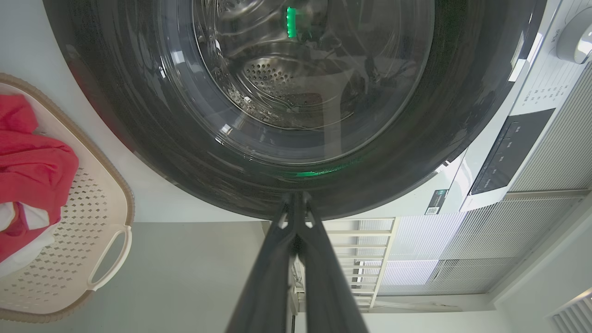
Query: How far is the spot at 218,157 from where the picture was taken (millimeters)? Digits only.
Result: 334
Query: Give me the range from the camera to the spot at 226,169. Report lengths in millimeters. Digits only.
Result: 338
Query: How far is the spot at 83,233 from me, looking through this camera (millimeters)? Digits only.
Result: 379
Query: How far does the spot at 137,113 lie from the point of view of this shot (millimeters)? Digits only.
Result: 279
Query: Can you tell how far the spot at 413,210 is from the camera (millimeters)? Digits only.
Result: 411
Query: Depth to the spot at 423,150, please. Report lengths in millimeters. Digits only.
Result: 286
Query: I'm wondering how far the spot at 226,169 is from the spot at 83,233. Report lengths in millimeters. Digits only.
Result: 293
